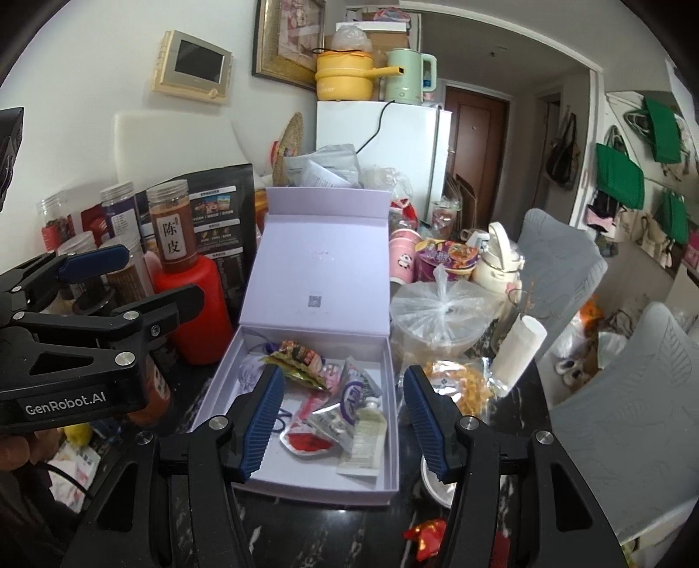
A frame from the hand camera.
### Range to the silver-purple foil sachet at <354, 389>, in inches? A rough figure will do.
12 inches, roughly.

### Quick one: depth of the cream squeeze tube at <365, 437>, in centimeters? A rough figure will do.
The cream squeeze tube at <365, 437> sits about 28 centimeters away.

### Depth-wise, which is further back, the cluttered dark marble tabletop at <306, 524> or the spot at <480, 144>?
It's the spot at <480, 144>.

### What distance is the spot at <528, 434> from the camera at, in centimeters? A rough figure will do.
Looks like 29 centimeters.

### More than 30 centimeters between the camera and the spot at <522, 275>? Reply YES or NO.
YES.

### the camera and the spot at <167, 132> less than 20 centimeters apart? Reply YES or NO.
NO.

